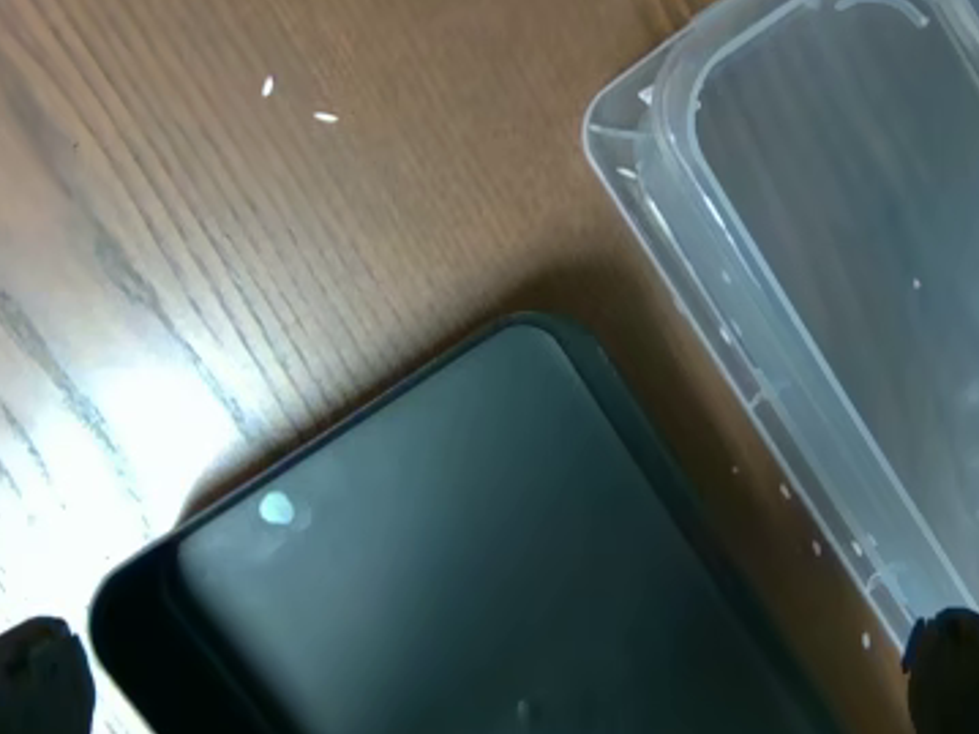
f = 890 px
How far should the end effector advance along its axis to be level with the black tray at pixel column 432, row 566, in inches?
Roughly 7.3 in

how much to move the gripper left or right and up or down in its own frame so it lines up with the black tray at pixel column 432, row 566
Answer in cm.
Left 2.2 cm, down 14.2 cm

